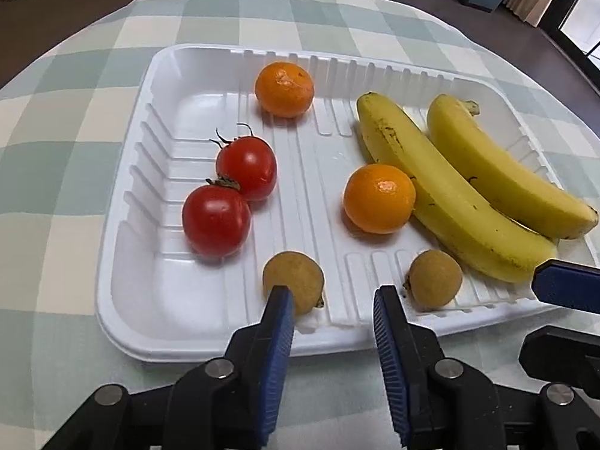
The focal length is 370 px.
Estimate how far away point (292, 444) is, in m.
0.137
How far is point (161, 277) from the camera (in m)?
0.167
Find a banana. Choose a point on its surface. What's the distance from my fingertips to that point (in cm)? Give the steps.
Where the fingertips would meet: at (331, 301), depth ≈ 13.1 cm
Banana: at (459, 216), depth ≈ 20.0 cm
Ahead = object depth − fingertip depth = 20.0 − 13.1 = 6.9 cm
Right of the fingertips ≈ 7.1 cm
Down from the fingertips ≈ -2.8 cm
Straight-line distance = √(ahead² + right² + down²) = √(6.9² + 7.1² + (-2.8)²) = 10.3 cm
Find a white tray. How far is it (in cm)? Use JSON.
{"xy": [165, 306], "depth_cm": 16.0}
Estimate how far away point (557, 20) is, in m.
2.186
